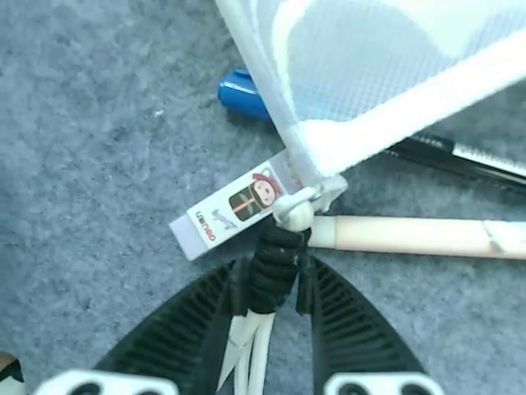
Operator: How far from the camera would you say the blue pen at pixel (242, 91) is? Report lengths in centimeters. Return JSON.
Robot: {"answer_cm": 12.7}
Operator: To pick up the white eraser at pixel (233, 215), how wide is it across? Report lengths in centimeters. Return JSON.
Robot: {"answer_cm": 1.6}
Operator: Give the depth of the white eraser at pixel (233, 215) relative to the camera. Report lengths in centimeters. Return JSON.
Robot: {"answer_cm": 12.8}
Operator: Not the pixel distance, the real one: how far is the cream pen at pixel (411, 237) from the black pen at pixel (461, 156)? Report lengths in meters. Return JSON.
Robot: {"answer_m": 0.030}
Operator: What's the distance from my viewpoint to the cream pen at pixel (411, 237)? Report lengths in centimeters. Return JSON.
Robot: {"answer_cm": 12.4}
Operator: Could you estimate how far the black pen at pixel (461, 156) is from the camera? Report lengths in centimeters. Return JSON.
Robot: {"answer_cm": 11.9}
